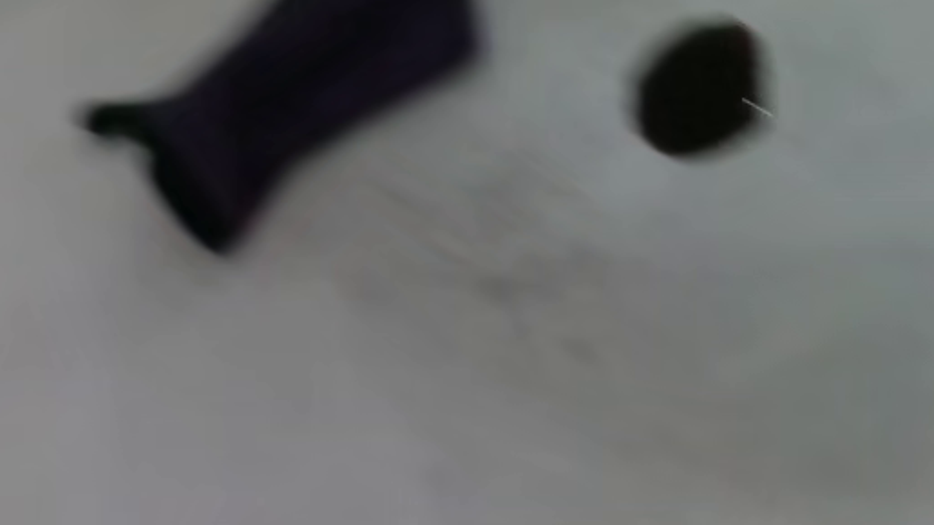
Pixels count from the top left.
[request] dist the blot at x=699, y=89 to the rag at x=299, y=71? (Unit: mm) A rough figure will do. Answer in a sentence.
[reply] The distance of the blot from the rag is about 119mm.
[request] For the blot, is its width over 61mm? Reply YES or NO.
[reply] NO
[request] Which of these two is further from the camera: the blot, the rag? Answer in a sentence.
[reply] Between the blot and the rag, the more distant from the lens is the rag.
